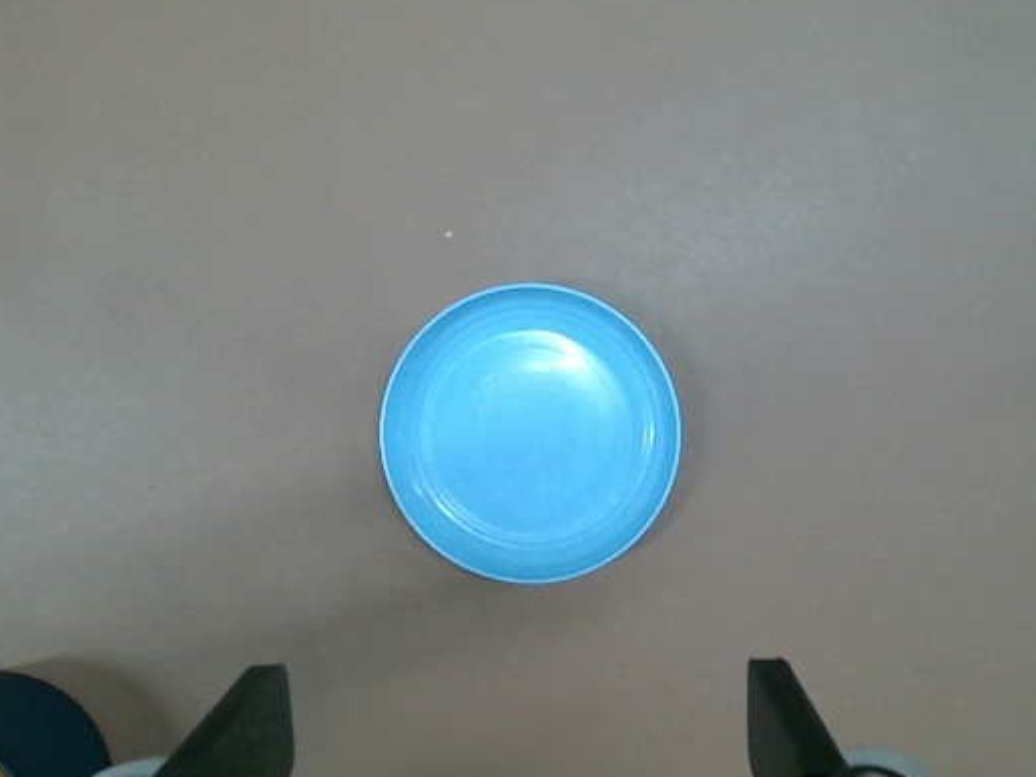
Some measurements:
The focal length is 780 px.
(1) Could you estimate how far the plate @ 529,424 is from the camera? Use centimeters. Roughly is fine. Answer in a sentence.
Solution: In this image, the depth of the plate @ 529,424 is roughly 52 cm.
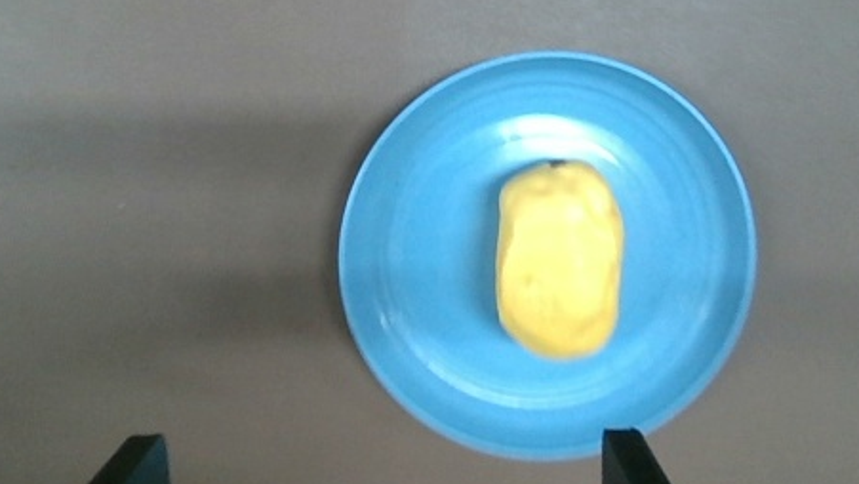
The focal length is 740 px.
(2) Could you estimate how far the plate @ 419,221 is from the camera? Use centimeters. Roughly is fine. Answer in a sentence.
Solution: In this image, the depth of the plate @ 419,221 is roughly 36 cm.
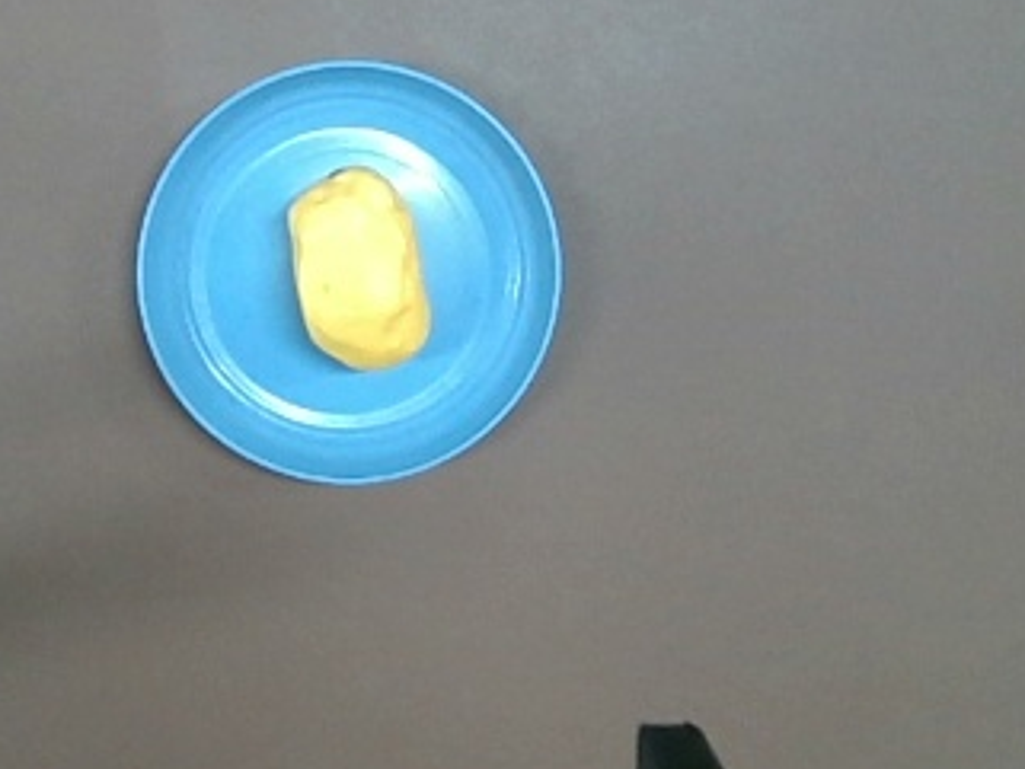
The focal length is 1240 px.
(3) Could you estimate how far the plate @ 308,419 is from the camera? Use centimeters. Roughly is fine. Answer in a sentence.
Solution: In this image, the depth of the plate @ 308,419 is roughly 59 cm.
